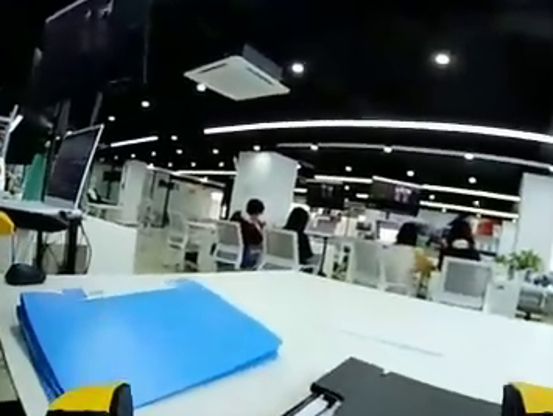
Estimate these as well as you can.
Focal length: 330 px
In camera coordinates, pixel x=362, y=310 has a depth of 81 cm.
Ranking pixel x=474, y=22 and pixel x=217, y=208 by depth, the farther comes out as pixel x=217, y=208.
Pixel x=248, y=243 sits 386 cm from the camera.
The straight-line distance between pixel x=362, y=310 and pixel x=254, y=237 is 312 cm.
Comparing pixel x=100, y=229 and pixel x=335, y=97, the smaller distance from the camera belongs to pixel x=100, y=229.
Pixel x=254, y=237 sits 389 cm from the camera.
